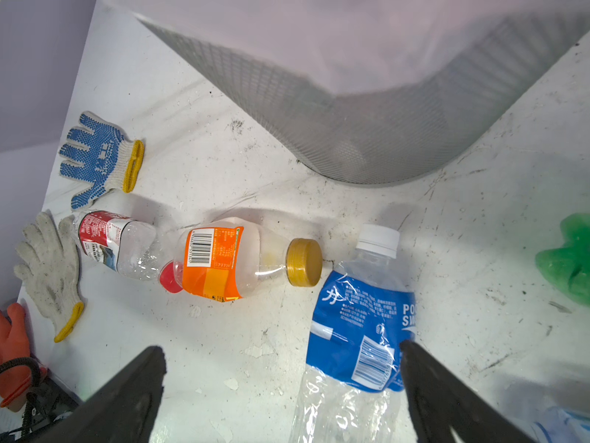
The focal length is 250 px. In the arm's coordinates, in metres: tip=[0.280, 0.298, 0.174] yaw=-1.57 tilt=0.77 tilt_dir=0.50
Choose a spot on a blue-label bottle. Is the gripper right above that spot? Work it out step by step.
Blue-label bottle: pixel (358, 326)
Going straight down, the gripper lands at: (337, 310)
Offset right in the picture ≈ 0.015 m
Offset up in the picture ≈ -0.009 m
Picture right, in the arm's axes = (cos(yaw), sin(yaw)) = (cos(-1.57), sin(-1.57)) = (0.001, -1.000)
Picture up, in the arm's axes = (-sin(yaw), cos(yaw)) = (1.000, 0.001)
Move = offset right × picture right + offset up × picture up = 0.015 × (0.001, -1.000) + (-0.009) × (1.000, 0.001) = (-0.009, -0.015) m
Target = tip + move = (0.280, 0.298) + (-0.009, -0.015) = (0.271, 0.283) m
Length of the move = √((-0.009)² + (-0.015)²) = 0.017 m
Lined up (within 0.02 m)? 0.017 < 0.02, so yes
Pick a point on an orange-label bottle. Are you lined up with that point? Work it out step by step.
Orange-label bottle: pixel (224, 260)
Going straight down, the gripper lands at: (337, 310)
Offset right in the picture ≈ -0.116 m
Offset up in the picture ≈ 0.037 m
Picture right, in the arm's axes = (cos(yaw), sin(yaw)) = (cos(-1.57), sin(-1.57)) = (0.001, -1.000)
Picture up, in the arm's axes = (-sin(yaw), cos(yaw)) = (1.000, 0.001)
Move = offset right × picture right + offset up × picture up = -0.116 × (0.001, -1.000) + 0.037 × (1.000, 0.001) = (0.037, 0.116) m
Target = tip + move = (0.280, 0.298) + (0.037, 0.116) = (0.317, 0.414) m
Length of the move = √(0.037² + 0.116²) = 0.122 m
Lined up (within 0.02 m)? 0.122 ≥ 0.02, so no
